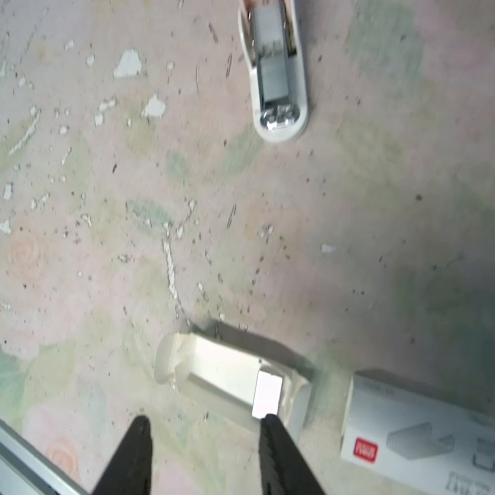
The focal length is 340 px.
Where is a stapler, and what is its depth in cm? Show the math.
Location: (268, 12)
Opposite edges: (239, 31), (297, 22)
Apparent span = √((297 - 239)² + (31 - 22)²) = 59 px
Real span ≈ 2.8 cm
Distance from the camera = focal length × real span / apparent span = 340 × 2.8 / 59 = 16.1 cm
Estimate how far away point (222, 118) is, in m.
0.19
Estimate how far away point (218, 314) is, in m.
0.19
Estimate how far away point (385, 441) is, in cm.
14.0
